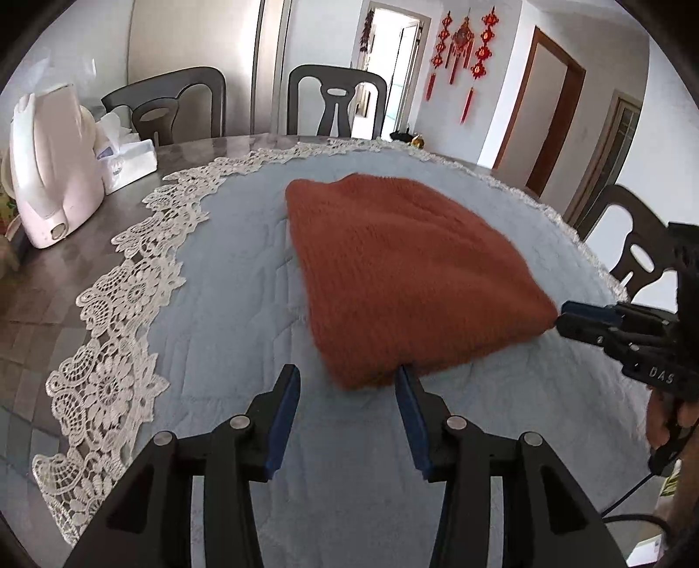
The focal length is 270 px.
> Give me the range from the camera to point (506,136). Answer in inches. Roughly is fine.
68 in
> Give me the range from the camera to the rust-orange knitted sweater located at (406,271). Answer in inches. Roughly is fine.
6 in
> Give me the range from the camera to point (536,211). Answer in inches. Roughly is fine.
16 in
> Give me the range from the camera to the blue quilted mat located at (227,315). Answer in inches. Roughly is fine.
6 in
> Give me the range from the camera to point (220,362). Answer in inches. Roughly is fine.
5 in
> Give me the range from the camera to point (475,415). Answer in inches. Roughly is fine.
5 in
